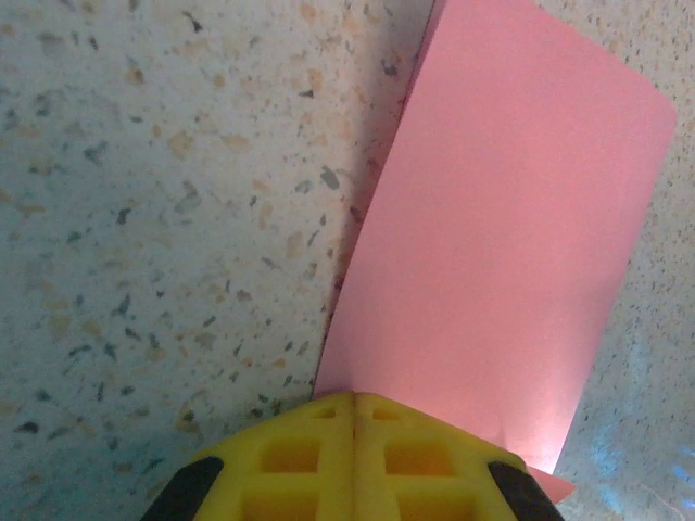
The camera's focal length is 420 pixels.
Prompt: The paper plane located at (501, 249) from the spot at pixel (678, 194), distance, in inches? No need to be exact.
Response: 4in

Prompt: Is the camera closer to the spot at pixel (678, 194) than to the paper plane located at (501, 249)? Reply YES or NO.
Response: NO

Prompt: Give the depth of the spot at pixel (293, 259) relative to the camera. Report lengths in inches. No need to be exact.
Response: 3in

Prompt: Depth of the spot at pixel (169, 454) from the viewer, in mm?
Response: 75mm

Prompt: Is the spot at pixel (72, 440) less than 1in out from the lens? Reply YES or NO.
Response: NO

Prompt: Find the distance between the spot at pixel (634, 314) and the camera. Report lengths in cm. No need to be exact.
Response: 16cm

